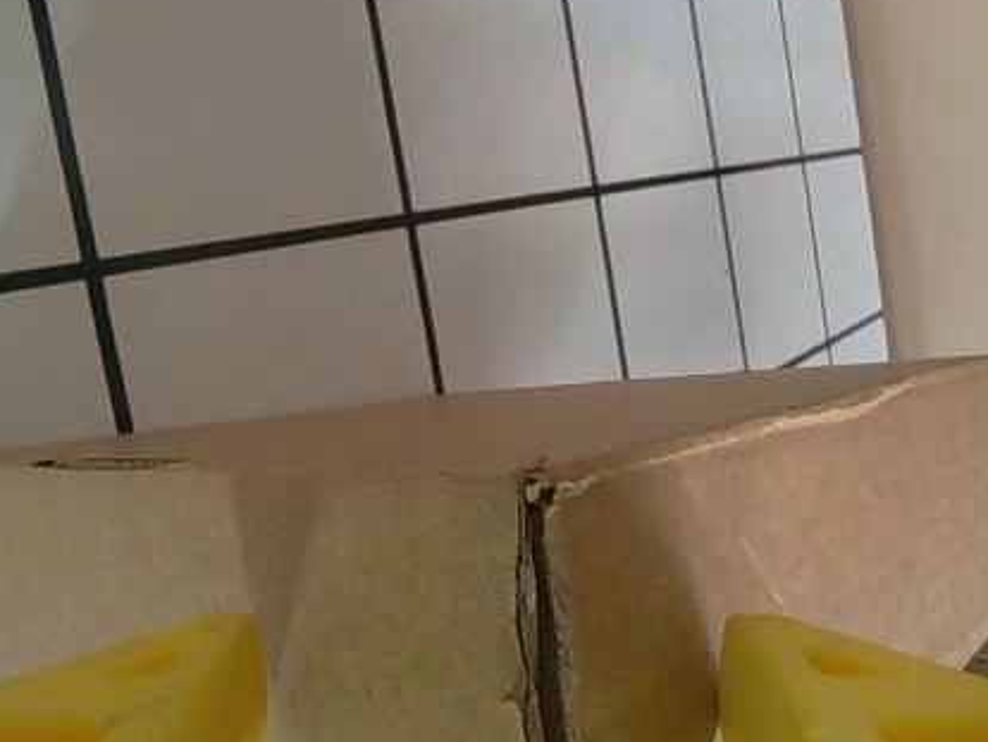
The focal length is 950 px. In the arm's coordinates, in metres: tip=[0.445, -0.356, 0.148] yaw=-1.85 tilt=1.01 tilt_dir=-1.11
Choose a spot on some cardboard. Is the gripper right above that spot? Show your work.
Cardboard: pixel (495, 580)
Spot straight below the gripper: (487, 656)
Offset right in the image ≈ -0.010 m
Offset up in the image ≈ 0.009 m
Image right, in the arm's axes = (cos(yaw), sin(yaw)) = (cos(-1.85), sin(-1.85)) = (-0.276, -0.961)
Image up, in the arm's axes = (-sin(yaw), cos(yaw)) = (0.961, -0.276)
Move = offset right × image right + offset up × image up = -0.010 × (-0.276, -0.961) + 0.009 × (0.961, -0.276) = (0.011, 0.007) m
New position = tip + move = (0.445, -0.356) + (0.011, 0.007) = (0.456, -0.349) m
Length of the move = √(0.011² + 0.007²) = 0.013 m
Lined up (within 0.02 m)? 0.013 < 0.02, so yes
